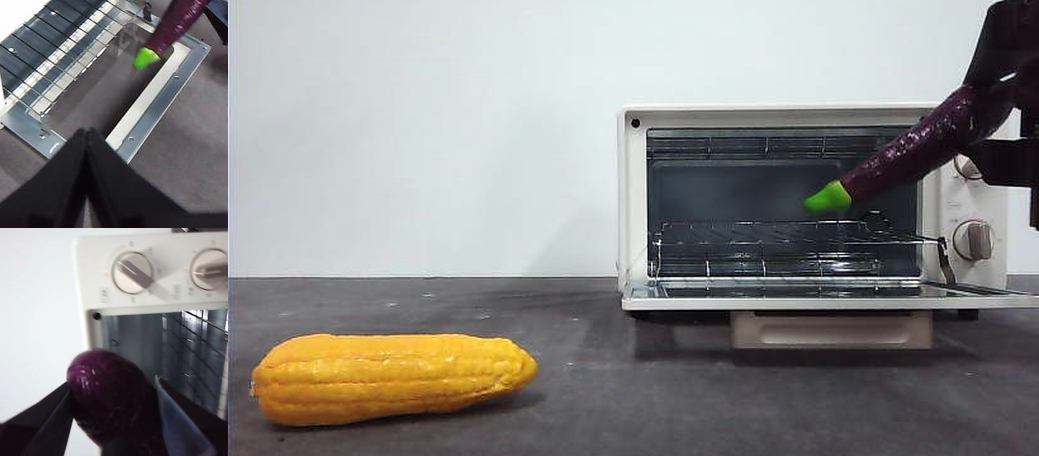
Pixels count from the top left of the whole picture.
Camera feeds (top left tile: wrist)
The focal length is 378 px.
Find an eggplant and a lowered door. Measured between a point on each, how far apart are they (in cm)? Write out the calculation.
Eggplant: pixel (184, 11), depth ≈ 46.1 cm
Lowered door: pixel (163, 89), depth ≈ 52.9 cm
Gap in the image plane ≈ 10.1 cm
Depth gap = 52.9 - 46.1 = 6.8 cm
Total distance = sqrt(gap in the image plane^2 + depth gap^2) = sqrt(10.1^2 + 6.8^2) = 12.2 cm
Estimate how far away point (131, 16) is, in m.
0.600
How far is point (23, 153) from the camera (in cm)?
50.6
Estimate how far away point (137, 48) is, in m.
0.621
